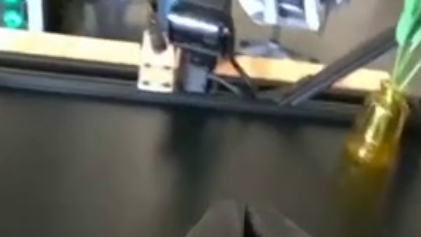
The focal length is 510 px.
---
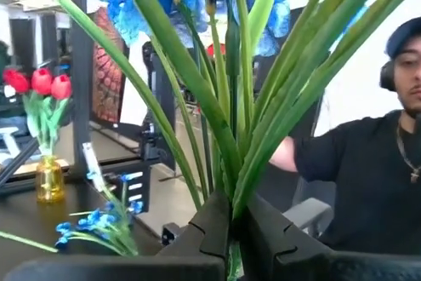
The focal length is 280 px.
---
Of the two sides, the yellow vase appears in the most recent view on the left.
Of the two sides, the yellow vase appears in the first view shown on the right.
